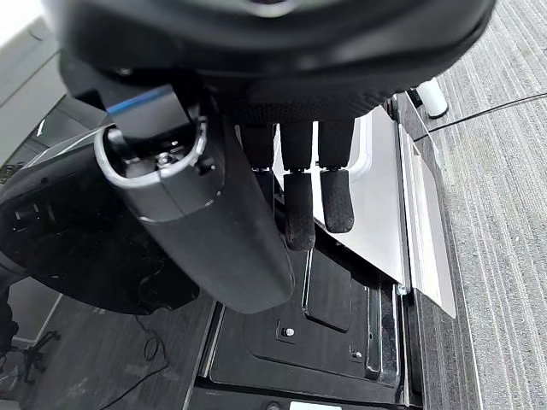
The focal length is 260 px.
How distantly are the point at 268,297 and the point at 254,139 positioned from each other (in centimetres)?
6.7

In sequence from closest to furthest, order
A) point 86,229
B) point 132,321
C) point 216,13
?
1. point 216,13
2. point 86,229
3. point 132,321

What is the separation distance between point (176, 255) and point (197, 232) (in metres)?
0.010

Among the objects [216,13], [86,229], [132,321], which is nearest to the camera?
[216,13]

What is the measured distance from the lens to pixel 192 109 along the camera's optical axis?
0.049 metres

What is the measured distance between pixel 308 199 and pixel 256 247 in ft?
0.224

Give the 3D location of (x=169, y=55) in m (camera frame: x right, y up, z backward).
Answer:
(-0.017, 0.026, -0.042)

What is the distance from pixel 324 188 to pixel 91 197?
0.103m

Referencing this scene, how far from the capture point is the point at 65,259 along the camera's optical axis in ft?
0.363

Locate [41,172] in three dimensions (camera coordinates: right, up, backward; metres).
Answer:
(-0.083, 0.014, -0.092)

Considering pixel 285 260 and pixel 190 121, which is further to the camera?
pixel 285 260

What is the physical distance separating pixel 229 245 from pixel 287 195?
0.073 meters

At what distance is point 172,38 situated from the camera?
0.130 feet

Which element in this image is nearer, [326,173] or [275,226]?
[275,226]

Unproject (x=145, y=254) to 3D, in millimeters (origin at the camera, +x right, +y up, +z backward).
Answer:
(-59, -19, -120)

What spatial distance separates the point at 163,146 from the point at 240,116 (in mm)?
29

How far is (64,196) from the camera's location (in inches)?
3.76

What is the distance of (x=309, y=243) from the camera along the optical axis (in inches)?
5.27

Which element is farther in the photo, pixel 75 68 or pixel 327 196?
pixel 327 196

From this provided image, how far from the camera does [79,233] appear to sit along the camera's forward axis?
0.352 ft

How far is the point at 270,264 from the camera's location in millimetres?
78

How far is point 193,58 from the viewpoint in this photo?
4.3cm

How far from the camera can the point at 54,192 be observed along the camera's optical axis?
94mm
